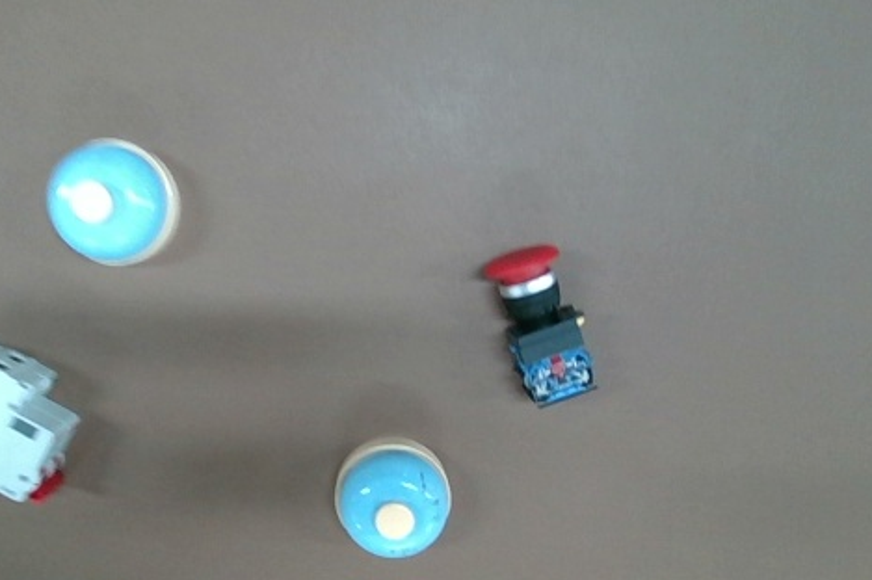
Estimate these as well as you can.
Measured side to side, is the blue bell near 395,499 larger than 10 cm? No
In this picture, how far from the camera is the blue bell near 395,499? Around 0.372 m
